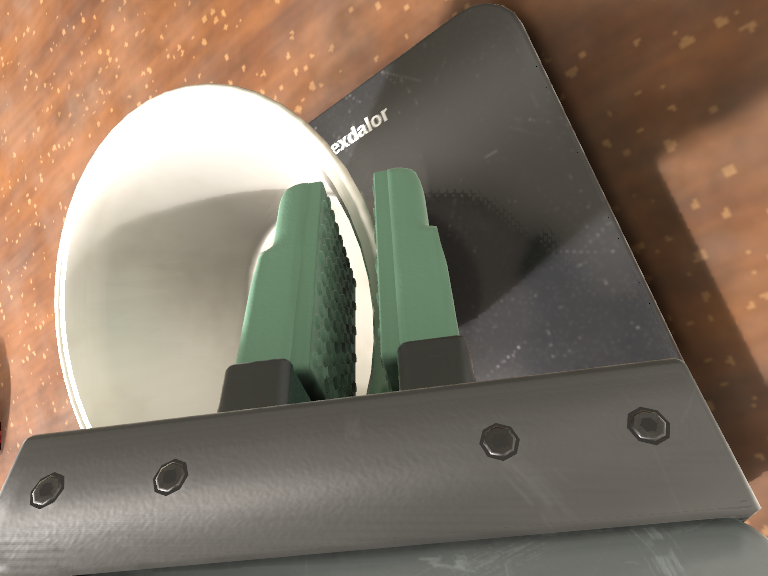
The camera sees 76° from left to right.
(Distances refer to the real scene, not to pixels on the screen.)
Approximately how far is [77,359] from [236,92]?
4.38 inches

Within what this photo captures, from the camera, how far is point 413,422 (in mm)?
65

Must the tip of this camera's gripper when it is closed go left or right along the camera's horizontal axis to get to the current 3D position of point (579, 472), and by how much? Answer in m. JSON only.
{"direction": "right", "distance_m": 0.028}

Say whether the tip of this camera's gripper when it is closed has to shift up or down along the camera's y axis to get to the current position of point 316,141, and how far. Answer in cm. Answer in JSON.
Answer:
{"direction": "up", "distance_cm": 2.1}

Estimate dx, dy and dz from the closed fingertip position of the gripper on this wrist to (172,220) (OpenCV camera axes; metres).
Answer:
(-0.075, -0.011, 0.057)

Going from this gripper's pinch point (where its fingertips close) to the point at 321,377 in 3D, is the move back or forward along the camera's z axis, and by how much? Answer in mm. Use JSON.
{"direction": "back", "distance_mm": 42}

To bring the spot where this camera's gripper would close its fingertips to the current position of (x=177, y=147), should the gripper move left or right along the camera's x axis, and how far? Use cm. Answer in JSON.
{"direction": "left", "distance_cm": 6.1}

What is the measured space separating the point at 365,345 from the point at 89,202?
0.110 metres

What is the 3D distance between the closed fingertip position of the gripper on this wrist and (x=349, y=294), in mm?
16

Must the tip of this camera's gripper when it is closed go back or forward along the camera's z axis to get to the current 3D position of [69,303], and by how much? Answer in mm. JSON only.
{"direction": "forward", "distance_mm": 42}

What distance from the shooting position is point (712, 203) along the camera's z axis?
0.183m

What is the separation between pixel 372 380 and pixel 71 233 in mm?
123

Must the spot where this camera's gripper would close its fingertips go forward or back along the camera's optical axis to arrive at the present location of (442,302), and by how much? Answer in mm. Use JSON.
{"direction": "back", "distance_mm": 45}

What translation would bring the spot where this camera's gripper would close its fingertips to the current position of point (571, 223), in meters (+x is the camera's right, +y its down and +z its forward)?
(0.077, -0.010, 0.059)

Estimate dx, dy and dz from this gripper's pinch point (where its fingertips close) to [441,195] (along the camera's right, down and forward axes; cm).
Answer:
(3.0, -2.6, 8.3)

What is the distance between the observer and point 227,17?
0.290m

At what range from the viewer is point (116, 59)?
0.340 meters

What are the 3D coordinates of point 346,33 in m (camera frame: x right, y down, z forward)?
(-0.019, -0.130, 0.253)

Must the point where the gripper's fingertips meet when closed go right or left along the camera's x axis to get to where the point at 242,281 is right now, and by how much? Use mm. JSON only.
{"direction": "left", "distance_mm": 59}

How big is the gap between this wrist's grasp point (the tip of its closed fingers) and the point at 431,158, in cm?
9.8
